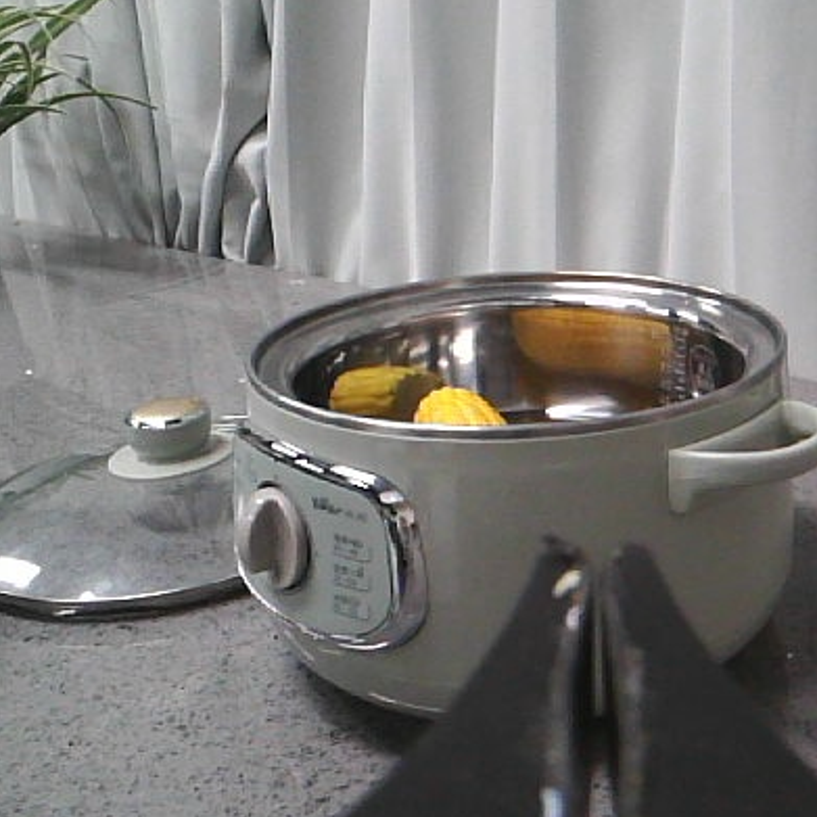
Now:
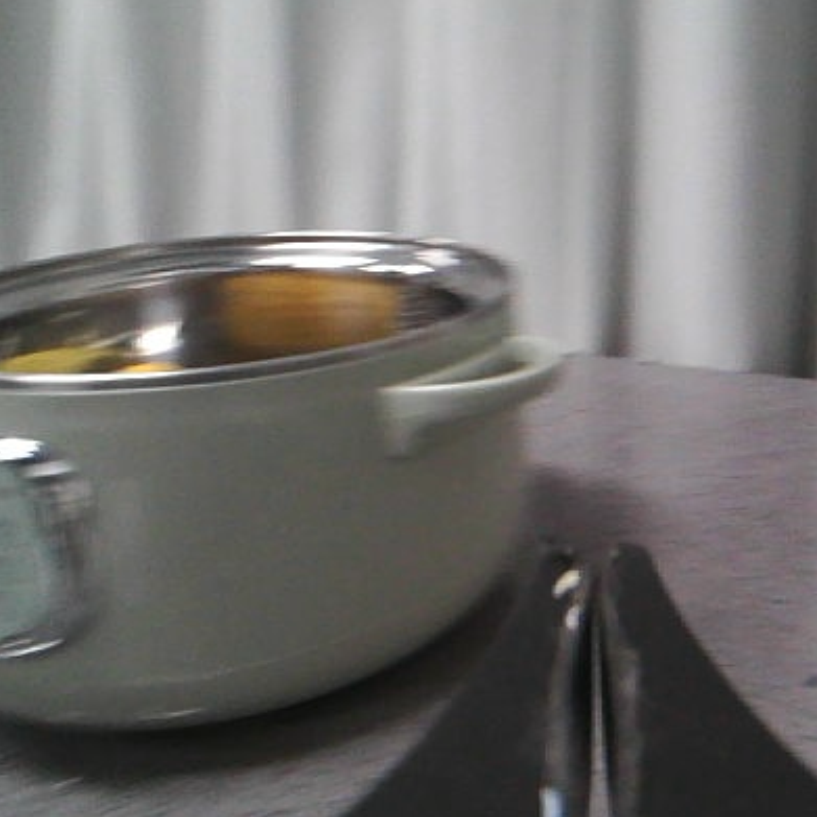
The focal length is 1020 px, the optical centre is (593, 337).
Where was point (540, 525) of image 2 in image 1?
[797, 568]
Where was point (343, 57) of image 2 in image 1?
[623, 85]
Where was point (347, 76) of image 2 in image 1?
[626, 102]
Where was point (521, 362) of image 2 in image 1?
[792, 427]
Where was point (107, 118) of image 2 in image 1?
[409, 135]
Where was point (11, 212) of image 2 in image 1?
[322, 213]
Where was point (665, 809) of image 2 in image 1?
on the gripper
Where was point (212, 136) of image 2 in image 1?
[498, 155]
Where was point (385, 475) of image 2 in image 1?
[671, 528]
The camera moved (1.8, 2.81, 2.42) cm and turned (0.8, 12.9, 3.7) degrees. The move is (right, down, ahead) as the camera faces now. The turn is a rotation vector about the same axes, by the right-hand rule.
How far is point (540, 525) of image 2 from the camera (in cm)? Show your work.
Match in image 1: (797, 568)
Lens distortion: small
Without the rotation = (797, 568) rotated by (-0.8, -12.9, -3.7) degrees = (580, 572)
Parallax in y = 572 − 525 = 47 px
Pixels from centre = 572 − 337 = 235 px
Depth = (focal length × move down − pixels from centre × move ahead) ÷ parallax = (1020 × 2.81 − 235 × 2.42) ÷ 47 = (2866.2 − 568.7) ÷ 47 = 2297.5 ÷ 47 = 48.9 cm
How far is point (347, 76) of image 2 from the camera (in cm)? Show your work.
Match in image 1: (626, 102)
Lens distortion: small
Without the rotation = (626, 102) rotated by (-0.8, -12.9, -3.7) degrees = (379, 118)
Parallax in y = 118 − 76 = 42 px
Pixels from centre = 118 − 337 = -219 px
Depth = (focal length × move down − pixels from centre × move ahead) ÷ parallax = (1020 × 2.81 − (-219) × 2.42) ÷ 42 = (2866.2 − (-529.98)) ÷ 42 = 3396.18 ÷ 42 = 80.9 cm
